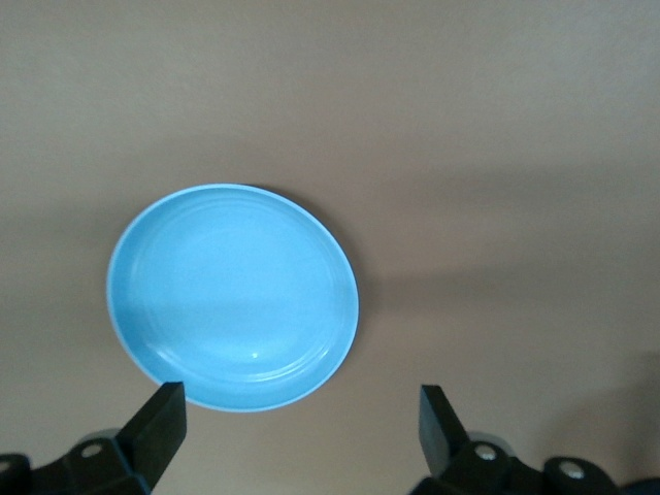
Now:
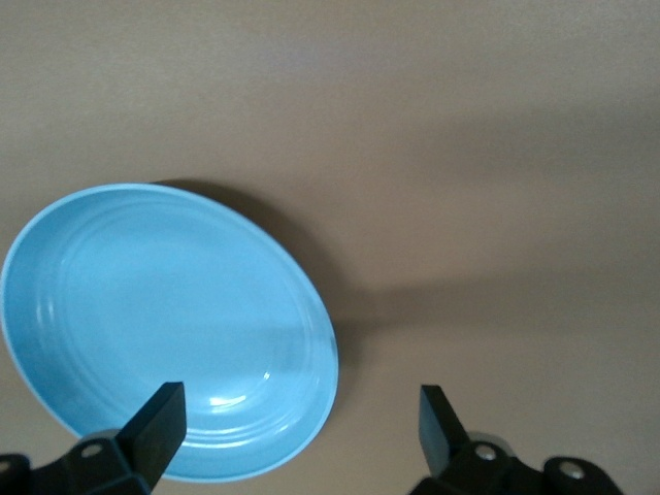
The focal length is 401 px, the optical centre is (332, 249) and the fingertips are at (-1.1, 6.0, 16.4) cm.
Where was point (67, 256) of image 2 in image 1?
[161, 235]
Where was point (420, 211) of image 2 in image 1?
[424, 223]
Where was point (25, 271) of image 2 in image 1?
[131, 245]
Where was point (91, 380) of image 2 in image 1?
[161, 334]
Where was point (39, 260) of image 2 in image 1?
[142, 237]
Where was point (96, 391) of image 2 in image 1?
[162, 343]
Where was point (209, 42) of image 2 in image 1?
[287, 94]
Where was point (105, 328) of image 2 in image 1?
[179, 292]
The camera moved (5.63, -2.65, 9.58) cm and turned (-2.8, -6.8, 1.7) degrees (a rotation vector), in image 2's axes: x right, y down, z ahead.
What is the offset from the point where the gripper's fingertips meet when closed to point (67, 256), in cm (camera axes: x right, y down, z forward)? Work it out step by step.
Match in image 1: (161, 235)
Lens distortion: small
Corrected for the turn = (161, 235) rotated by (2.8, 6.8, -1.7) degrees = (214, 221)
Parallax in x = 214 - 67 = 147 px
Pixels from centre = 214 - 332 = -118 px
Depth = (focal length * move right - pixels from centre * move ahead) / parallax = (401 * 5.63 - (-118) * 9.58) / 147 = (2257.63 - (-1130.44)) / 147 = 3388.07 / 147 = 23.0 cm
Right of the camera: about -15.4 cm
Down from the camera: about 0.4 cm
Offset = (right, down, depth) - fingertips = (-15.4, 0.4, 23.0) - (-1.1, 6.0, 16.4) = (-14.3, -5.6, 6.6) cm
Between the fingers? no
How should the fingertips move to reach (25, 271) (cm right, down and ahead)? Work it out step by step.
Match in image 1: (131, 245)
Lens distortion: small
Corrected for the turn = (131, 245) rotated by (2.8, 6.8, -1.7) degrees = (187, 231)
Parallax in x = 187 - 25 = 162 px
Pixels from centre = 187 - 332 = -145 px
Depth = (focal length * move right - pixels from centre * move ahead) / parallax = (401 * 5.63 - (-145) * 9.58) / 162 = (2257.63 - (-1389.1)) / 162 = 3646.73 / 162 = 22.5 cm
Right of the camera: about -17.5 cm
Down from the camera: about 1.3 cm
Offset = (right, down, depth) - fingertips = (-17.5, 1.3, 22.5) - (-1.1, 6.0, 16.4) = (-16.4, -4.7, 6.1) cm
Between the fingers? no
